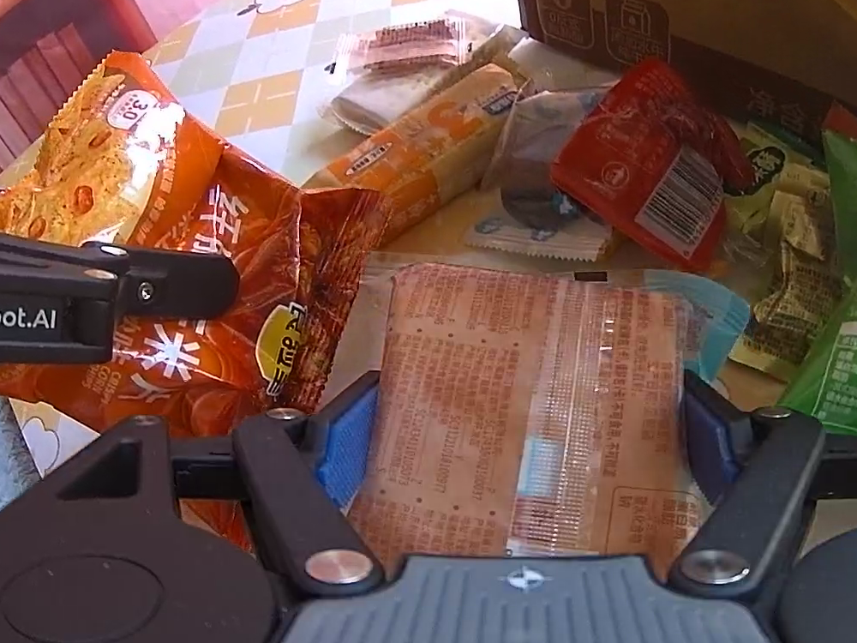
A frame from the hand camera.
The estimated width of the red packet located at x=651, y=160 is six centimetres.
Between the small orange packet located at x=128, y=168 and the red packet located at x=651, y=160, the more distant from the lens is the red packet.
